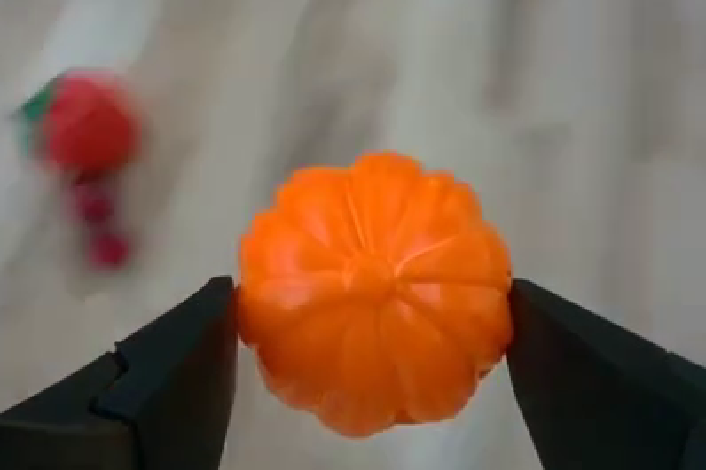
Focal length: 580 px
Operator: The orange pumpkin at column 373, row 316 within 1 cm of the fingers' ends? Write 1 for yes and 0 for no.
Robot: 0
